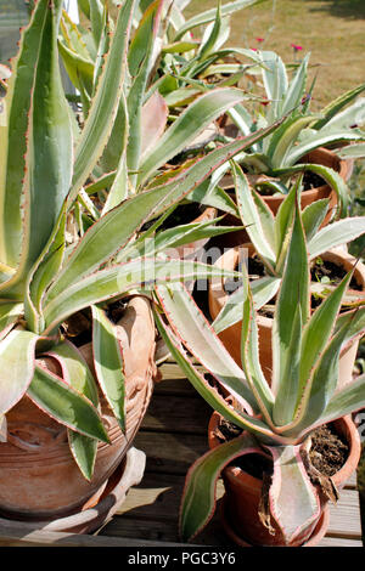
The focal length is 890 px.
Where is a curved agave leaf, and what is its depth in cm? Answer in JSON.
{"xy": [140, 213], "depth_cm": 115.5}
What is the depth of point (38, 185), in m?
1.064
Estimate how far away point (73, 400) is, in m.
1.105
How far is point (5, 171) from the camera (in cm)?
108.7
